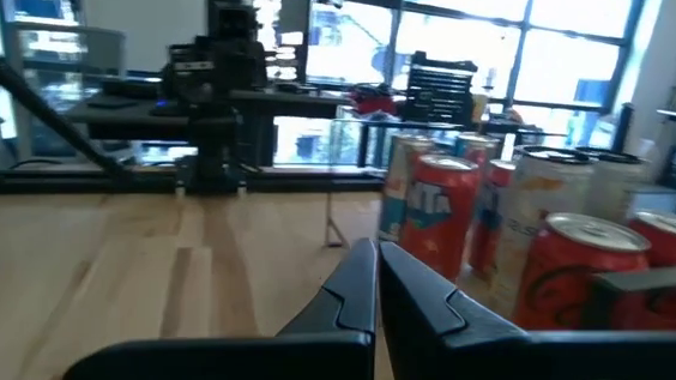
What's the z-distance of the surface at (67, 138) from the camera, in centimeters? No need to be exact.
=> roughly 64 centimeters
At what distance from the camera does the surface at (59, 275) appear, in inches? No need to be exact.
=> roughly 17 inches
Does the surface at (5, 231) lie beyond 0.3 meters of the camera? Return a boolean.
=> true
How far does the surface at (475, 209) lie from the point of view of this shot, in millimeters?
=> roughly 411 millimeters
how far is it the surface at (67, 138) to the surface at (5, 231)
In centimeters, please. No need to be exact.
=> roughly 19 centimeters
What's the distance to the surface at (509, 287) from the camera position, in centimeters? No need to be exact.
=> roughly 31 centimeters
